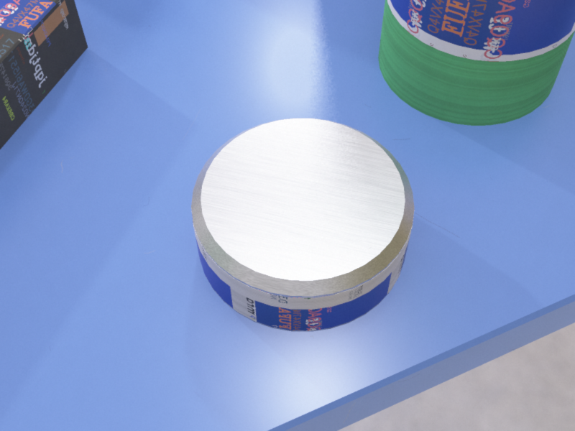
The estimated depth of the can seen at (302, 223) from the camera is 271 millimetres.
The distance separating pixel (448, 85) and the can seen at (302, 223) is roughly 108 millimetres.
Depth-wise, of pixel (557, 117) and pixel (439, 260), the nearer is pixel (439, 260).
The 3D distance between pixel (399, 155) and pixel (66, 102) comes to 161 millimetres.
